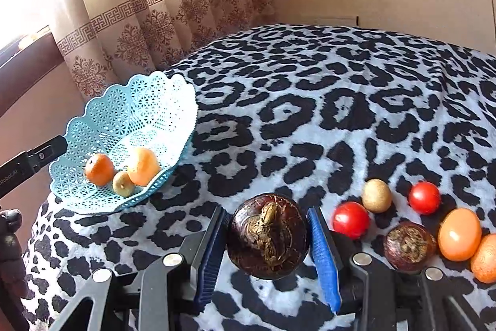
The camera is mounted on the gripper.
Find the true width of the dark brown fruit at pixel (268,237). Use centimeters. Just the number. 3.8
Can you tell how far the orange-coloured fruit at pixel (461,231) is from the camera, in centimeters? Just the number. 13.2
